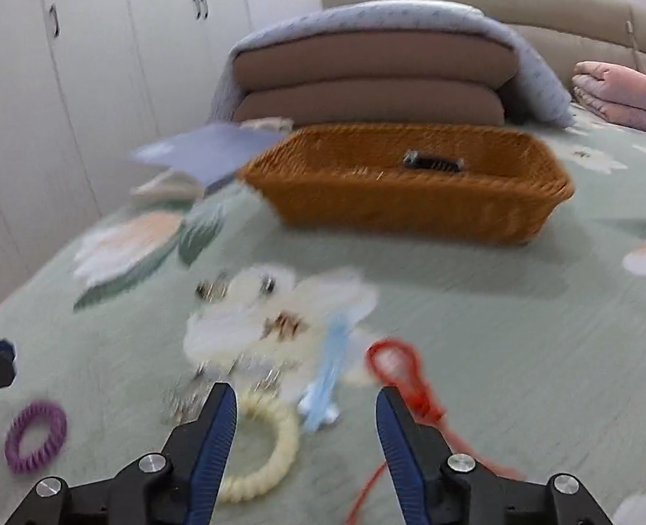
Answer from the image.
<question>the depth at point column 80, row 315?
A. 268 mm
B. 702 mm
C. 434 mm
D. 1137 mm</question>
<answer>A. 268 mm</answer>
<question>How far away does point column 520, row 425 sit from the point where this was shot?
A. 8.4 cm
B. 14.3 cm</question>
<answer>B. 14.3 cm</answer>
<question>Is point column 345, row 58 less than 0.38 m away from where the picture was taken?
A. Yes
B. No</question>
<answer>B. No</answer>
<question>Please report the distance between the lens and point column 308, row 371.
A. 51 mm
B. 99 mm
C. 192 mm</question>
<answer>C. 192 mm</answer>
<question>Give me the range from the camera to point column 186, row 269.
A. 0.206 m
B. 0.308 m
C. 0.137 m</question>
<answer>B. 0.308 m</answer>
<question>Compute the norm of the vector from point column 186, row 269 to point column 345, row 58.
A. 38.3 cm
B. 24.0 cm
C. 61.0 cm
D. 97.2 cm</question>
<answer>C. 61.0 cm</answer>
